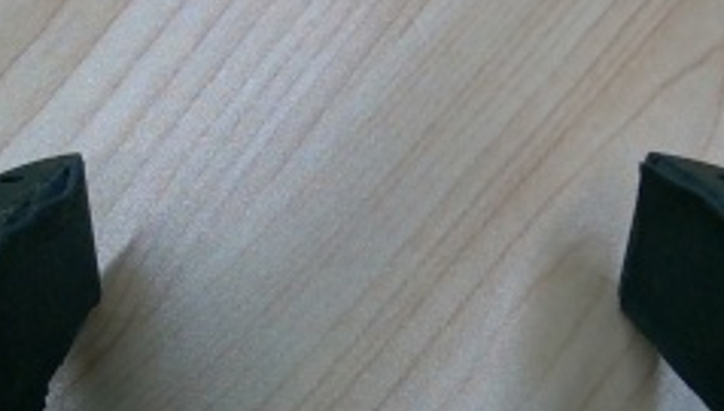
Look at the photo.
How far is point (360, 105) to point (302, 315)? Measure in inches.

Approximately 1.5 inches

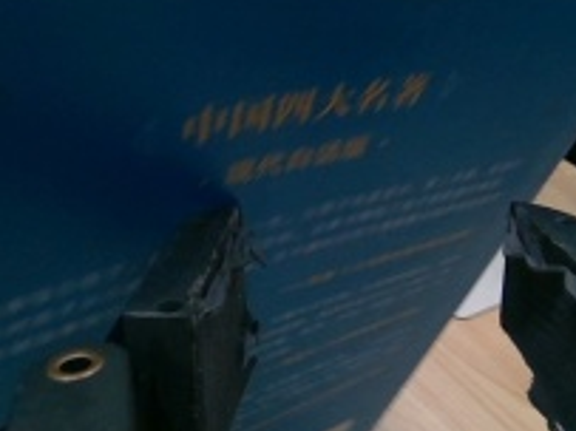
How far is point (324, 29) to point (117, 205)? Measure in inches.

Approximately 1.9 inches

